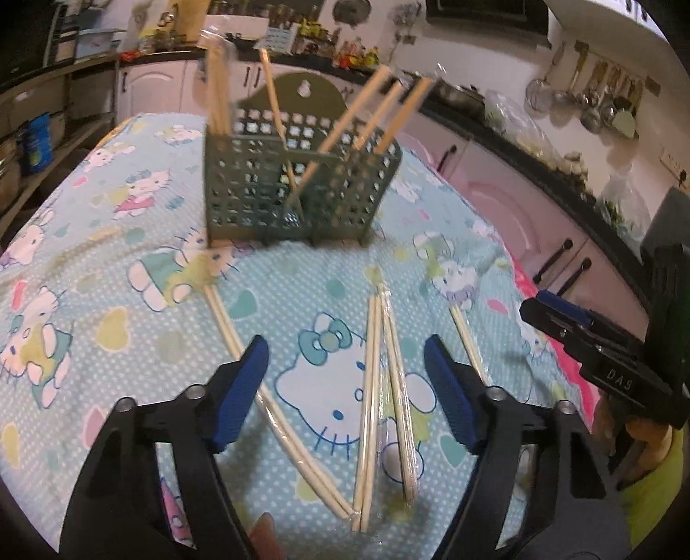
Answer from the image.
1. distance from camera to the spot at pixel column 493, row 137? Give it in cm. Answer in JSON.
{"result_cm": 48.5}
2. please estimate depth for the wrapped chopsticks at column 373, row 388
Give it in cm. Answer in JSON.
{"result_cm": 17.8}
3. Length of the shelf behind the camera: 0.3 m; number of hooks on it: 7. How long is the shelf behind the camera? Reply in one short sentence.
The shelf behind the camera is 0.3 m long.
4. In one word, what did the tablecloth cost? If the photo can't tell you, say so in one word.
Unknown
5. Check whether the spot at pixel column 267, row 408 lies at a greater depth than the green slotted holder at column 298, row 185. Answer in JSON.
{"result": false}
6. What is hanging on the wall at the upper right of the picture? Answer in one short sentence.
It is a row of kitchen utensils hanging from a rail.
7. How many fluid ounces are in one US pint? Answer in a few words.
16 US fluid ounces
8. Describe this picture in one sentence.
Black and blue gripper fingers reach over a kitchen table with a cartoon-patterned cloth, where thin pale sticks lie in front of a green perforated holder.
